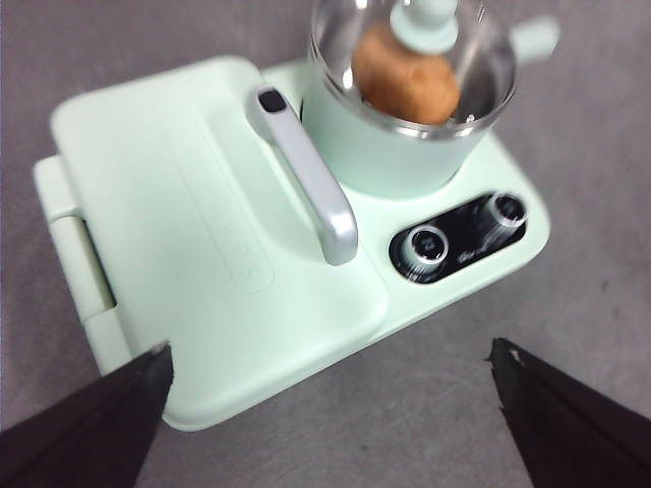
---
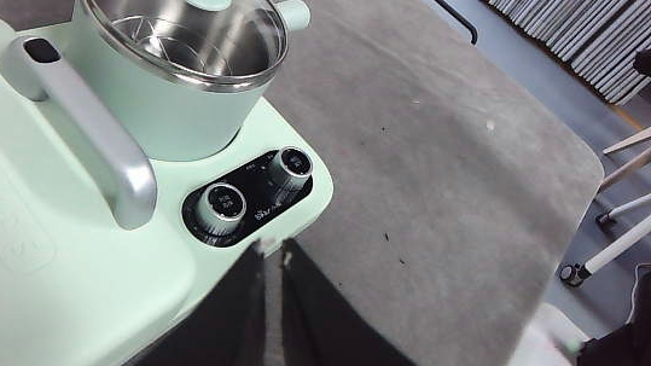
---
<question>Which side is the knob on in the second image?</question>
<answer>Left.</answer>
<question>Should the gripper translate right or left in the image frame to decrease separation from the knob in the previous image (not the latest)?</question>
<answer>Right.</answer>
